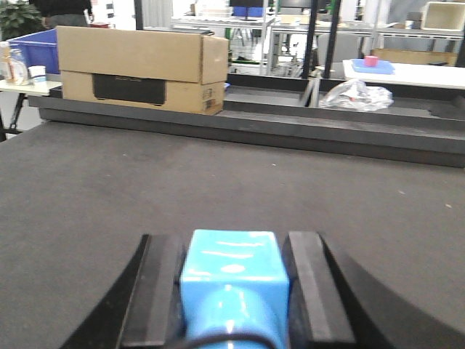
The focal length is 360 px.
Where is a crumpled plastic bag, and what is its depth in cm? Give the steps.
Pixel: (352, 94)
Edge pixels: (328, 92), (392, 98)
Apparent size = sqrt((392 - 328)**2 + (98 - 92)**2) = 64 px
Actual size ~ 28.9 cm
Depth = focal length * actual size / apparent size = 360 * 28.9 / 64 = 162.6 cm
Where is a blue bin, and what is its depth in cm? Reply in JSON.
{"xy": [33, 45], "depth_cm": 172.8}
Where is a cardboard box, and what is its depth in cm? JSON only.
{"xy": [138, 69], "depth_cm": 105.9}
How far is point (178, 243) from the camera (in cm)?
10.6
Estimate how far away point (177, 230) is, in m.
0.679
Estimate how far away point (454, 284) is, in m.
0.573
